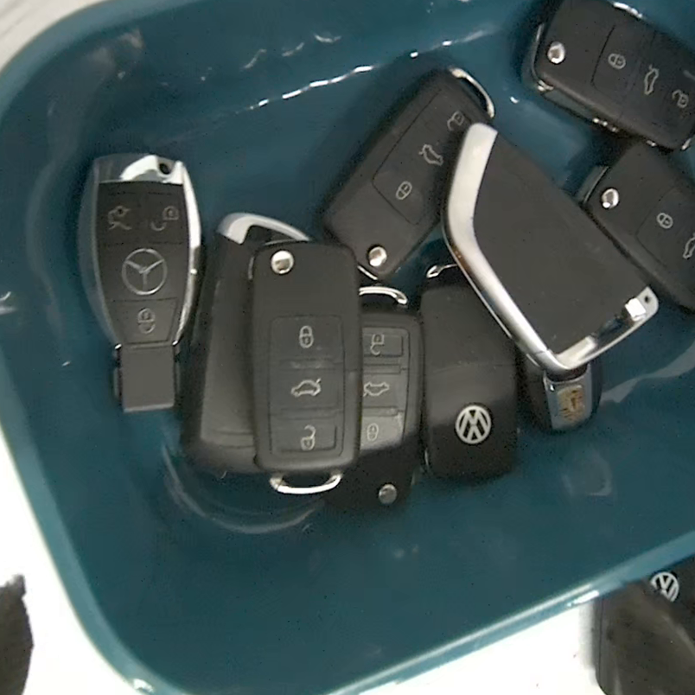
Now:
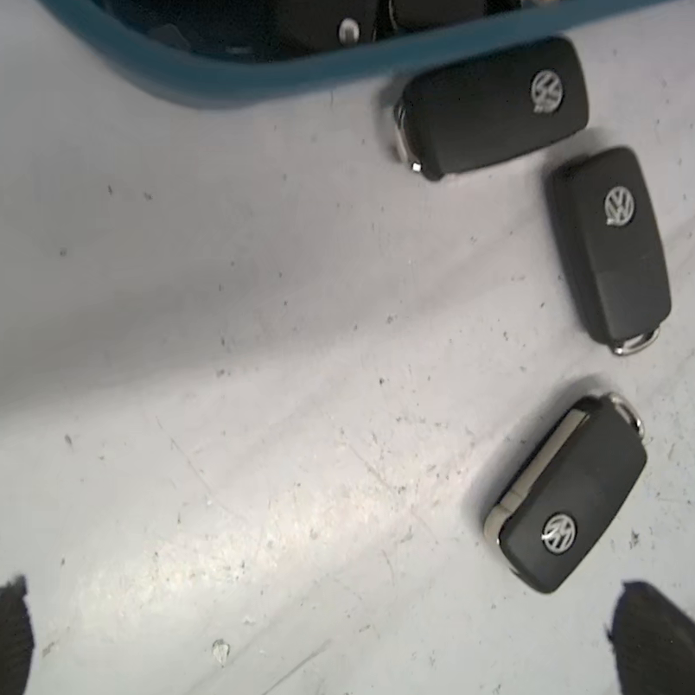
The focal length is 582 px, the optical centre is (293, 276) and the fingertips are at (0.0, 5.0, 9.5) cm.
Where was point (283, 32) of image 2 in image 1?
[330, 501]
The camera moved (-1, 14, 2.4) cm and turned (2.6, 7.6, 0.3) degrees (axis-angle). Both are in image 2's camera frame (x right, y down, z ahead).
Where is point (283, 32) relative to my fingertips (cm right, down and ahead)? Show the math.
Same point in image 1: (330, 501)
Lens distortion: small
With the camera's turn undone = (330, 501) rotated by (-2.6, -7.6, -0.3) degrees = (254, 532)
Disparity in y = 532 - 32 = 500 px
Pixels from centre = 532 - 276 = 256 px
Depth = (focal length · move down - pixels from centre · move ahead) / disparity = (582 · 14 - 256 · 2.4) / 500 = (8148 - 614.4) / 500 = 7533.6 / 500 = 15.1 cm
Right of the camera ≈ -0.3 cm
Down from the camera ≈ -5.9 cm
From the fingertips = (right, down, depth) - fingertips = (-0.3, -5.9, 15.1) - (0.0, 5.0, 9.5) = (-0.3, -10.9, 5.6) cm
Between the fingers? no
